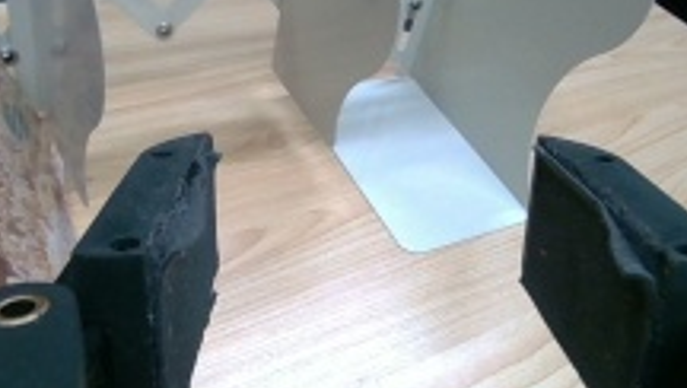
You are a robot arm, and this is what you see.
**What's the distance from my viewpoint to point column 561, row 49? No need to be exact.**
~35 cm.

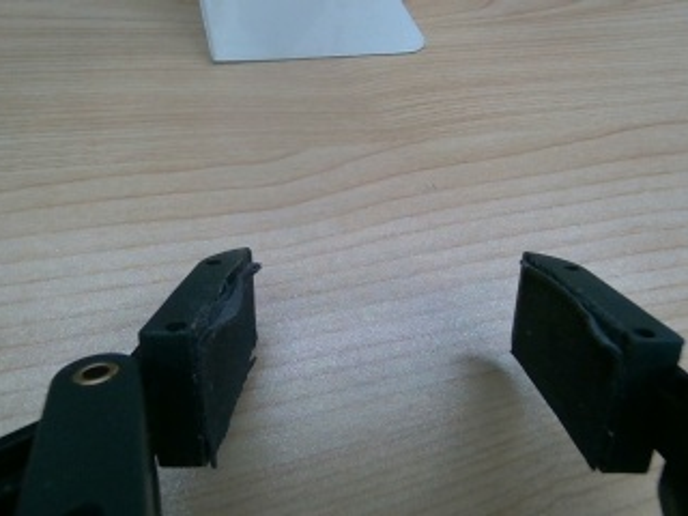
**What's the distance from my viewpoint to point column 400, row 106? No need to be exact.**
~16 cm.

